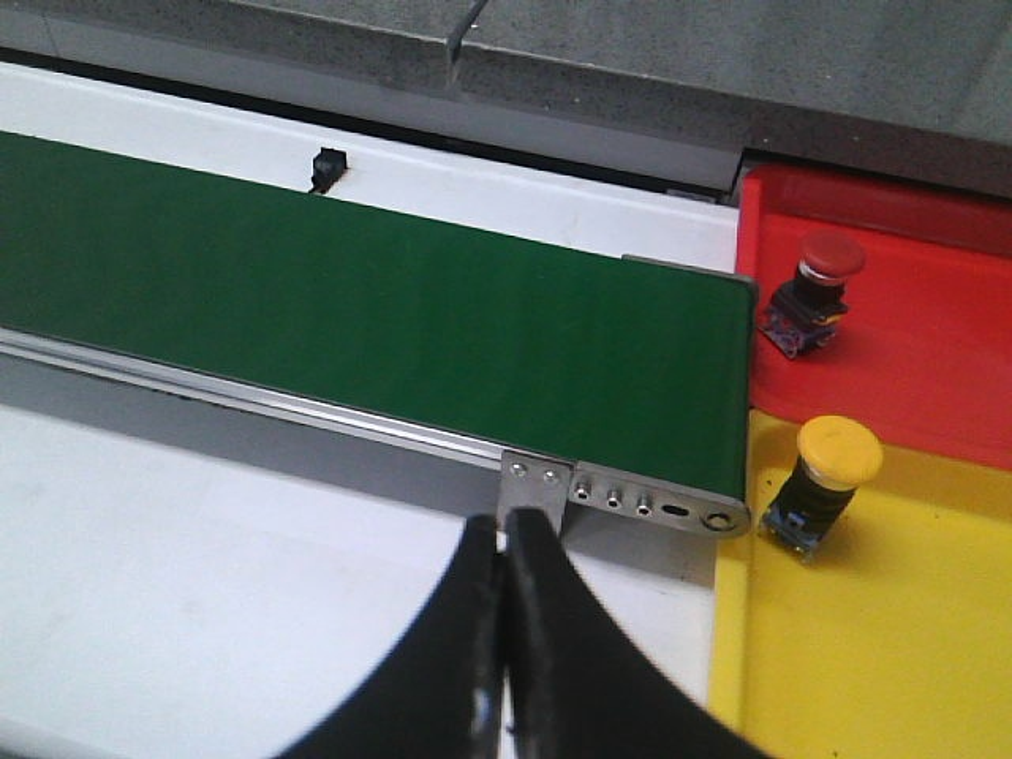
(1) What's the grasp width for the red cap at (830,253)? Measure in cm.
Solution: About 3.5 cm.
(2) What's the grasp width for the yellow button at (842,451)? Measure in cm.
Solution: About 3.7 cm.
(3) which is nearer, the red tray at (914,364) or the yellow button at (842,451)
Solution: Should be the yellow button.
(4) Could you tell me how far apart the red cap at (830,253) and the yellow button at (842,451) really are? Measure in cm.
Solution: ~14.4 cm
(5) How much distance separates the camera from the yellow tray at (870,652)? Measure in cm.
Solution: 36.9 cm, roughly.
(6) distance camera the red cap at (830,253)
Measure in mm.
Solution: 449 mm from the camera.
